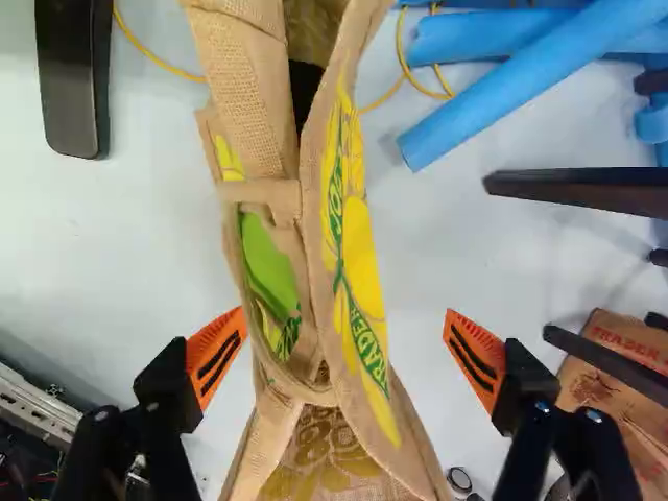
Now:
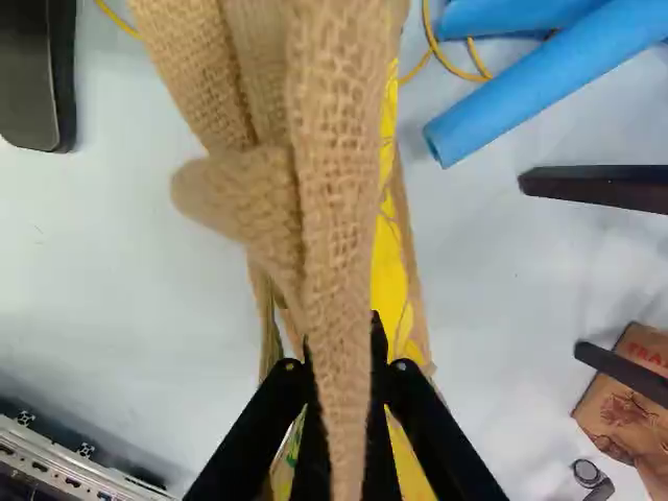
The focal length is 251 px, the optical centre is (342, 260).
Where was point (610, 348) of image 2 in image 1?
[577, 332]
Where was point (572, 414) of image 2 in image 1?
hidden
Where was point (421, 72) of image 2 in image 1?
[395, 93]
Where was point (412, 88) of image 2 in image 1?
[389, 106]
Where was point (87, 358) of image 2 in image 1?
[111, 337]
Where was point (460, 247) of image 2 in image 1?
[435, 240]
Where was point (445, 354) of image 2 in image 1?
[425, 335]
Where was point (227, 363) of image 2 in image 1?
hidden
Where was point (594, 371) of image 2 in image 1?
[564, 353]
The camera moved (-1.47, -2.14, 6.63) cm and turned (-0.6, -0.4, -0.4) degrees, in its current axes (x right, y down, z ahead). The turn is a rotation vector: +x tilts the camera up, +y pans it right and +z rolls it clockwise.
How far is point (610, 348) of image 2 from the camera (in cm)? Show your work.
In image 1: (577, 332)
Lens distortion: too large to triangulate
Depth by eye ≈ 58.4 cm
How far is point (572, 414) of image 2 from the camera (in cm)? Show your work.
In image 1: hidden, so can't triangulate
Depth by eye ≈ 63.8 cm
